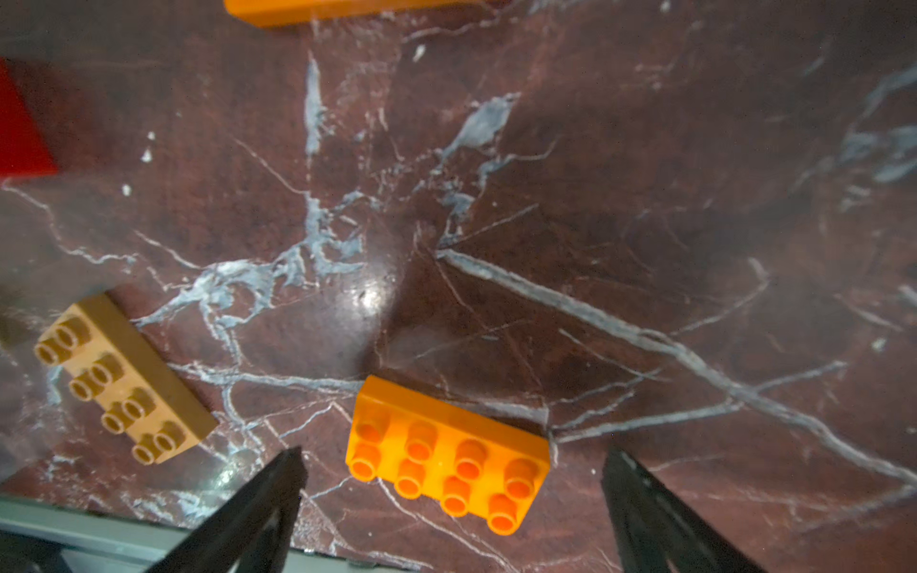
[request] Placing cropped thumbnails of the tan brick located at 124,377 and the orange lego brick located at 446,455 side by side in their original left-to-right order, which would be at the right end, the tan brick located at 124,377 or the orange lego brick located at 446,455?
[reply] the orange lego brick
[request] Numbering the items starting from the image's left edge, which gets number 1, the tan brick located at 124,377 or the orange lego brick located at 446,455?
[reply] the tan brick
